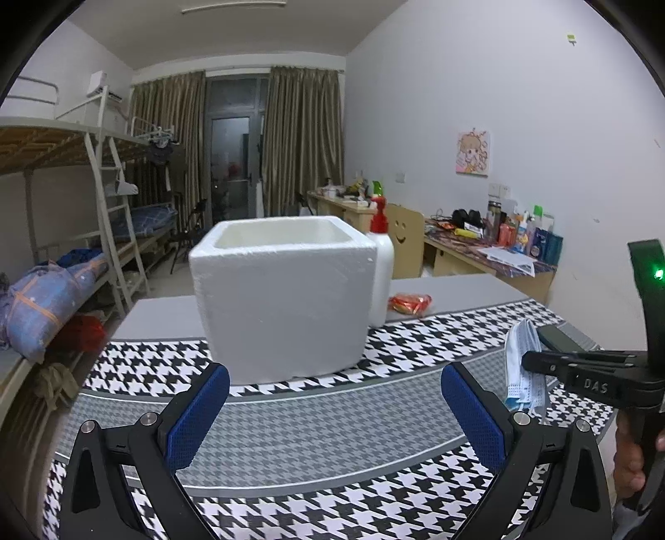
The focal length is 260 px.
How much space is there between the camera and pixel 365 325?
0.281m

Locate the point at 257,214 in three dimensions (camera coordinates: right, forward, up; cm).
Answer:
(-116.5, 366.4, 112.8)

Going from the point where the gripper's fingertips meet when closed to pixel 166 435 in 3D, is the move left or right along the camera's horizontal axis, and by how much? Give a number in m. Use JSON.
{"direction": "left", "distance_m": 0.053}

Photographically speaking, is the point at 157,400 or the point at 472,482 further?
the point at 157,400

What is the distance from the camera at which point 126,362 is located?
10.71 inches

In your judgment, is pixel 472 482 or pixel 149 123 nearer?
pixel 472 482

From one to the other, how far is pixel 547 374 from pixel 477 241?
1.135 m

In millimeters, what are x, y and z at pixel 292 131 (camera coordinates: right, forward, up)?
(-612, 3185, 2287)

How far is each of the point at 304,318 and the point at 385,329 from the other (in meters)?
0.190

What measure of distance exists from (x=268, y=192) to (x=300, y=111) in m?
1.357

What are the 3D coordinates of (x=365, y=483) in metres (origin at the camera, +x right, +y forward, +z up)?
(0.027, 0.174, -0.168)

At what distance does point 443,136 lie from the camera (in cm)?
155.4

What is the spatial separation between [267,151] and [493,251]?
3.331 metres

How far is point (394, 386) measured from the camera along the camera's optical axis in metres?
0.288

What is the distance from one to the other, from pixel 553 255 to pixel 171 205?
402.3cm

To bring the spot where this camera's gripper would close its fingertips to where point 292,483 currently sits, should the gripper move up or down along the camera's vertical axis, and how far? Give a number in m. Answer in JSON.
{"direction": "down", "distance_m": 0.132}

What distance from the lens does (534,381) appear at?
6.69 inches

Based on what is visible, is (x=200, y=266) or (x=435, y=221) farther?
(x=435, y=221)

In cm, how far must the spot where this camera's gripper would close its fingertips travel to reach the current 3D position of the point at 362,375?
19.4

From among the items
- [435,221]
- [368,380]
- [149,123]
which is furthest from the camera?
[149,123]

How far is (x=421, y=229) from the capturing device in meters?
1.099

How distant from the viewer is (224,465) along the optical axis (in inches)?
6.98

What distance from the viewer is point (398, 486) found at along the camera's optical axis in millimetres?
169

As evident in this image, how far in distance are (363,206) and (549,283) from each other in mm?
1509

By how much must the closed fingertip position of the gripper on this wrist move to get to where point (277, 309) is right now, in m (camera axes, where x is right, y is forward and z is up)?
(-0.055, 0.112, 0.015)

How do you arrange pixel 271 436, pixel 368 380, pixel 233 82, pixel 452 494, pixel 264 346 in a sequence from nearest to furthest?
1. pixel 452 494
2. pixel 271 436
3. pixel 264 346
4. pixel 368 380
5. pixel 233 82

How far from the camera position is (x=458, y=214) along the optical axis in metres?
1.310
